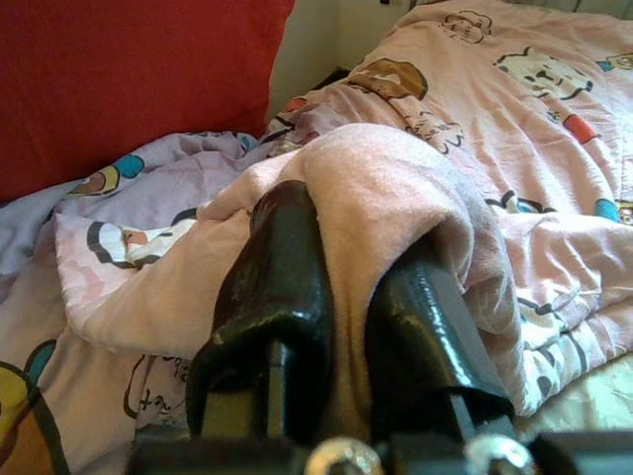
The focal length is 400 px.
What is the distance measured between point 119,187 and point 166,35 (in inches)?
7.30

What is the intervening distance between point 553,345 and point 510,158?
0.323 m

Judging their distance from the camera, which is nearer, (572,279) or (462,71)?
(572,279)

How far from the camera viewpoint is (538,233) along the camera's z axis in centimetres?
42.5

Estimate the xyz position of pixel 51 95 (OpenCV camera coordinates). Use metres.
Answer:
(-0.255, -0.136, 0.384)

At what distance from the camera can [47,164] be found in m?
0.441

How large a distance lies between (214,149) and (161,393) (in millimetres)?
414

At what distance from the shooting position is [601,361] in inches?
16.04

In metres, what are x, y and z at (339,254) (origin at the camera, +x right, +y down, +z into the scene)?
(0.004, 0.003, 0.061)

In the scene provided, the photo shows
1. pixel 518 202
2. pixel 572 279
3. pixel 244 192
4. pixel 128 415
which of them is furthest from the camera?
pixel 518 202

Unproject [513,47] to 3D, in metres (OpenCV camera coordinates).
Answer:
(0.444, -0.415, 0.870)

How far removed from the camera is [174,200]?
49.1cm

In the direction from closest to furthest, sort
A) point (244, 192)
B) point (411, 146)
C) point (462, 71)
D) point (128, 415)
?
1. point (411, 146)
2. point (244, 192)
3. point (128, 415)
4. point (462, 71)

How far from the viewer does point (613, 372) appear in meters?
0.402

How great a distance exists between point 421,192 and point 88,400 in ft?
1.100

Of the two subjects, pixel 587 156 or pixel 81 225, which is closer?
pixel 81 225

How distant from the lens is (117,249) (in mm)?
348

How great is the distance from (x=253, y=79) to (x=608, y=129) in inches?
23.72

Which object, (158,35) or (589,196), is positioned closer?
(158,35)

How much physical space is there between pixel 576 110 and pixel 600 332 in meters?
0.464

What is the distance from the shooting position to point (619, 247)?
0.437 m

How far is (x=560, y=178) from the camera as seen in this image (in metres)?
0.570

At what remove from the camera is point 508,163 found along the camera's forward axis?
597 mm
